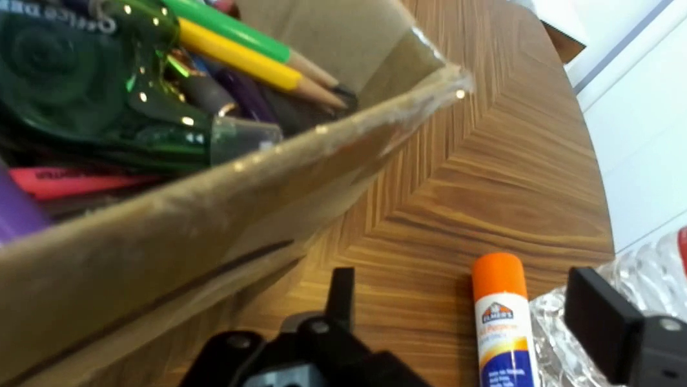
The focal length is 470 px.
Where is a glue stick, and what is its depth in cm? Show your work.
Pixel: (508, 367)
Edges: (476, 328), (530, 320)
Size in pixels = sqrt((530 - 476)^2 + (328 - 320)^2) = 55 px
Physical size ≈ 2.5 cm
Distance from the camera = focal length * physical size / size in pixels = 470 * 2.5 / 55 = 21.4 cm
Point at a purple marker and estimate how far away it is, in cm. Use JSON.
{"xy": [0, 215], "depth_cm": 8.5}
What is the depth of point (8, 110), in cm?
11.0
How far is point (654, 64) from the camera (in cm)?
191.2
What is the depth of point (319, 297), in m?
0.199
